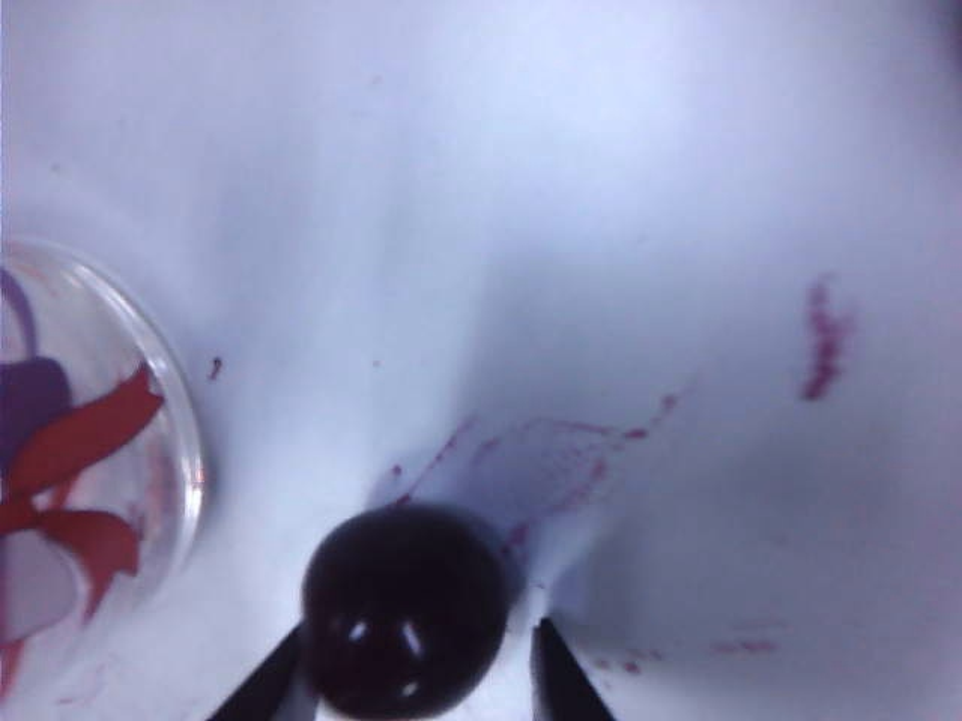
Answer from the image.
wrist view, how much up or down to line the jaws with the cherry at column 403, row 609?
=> 0.3 inches up.
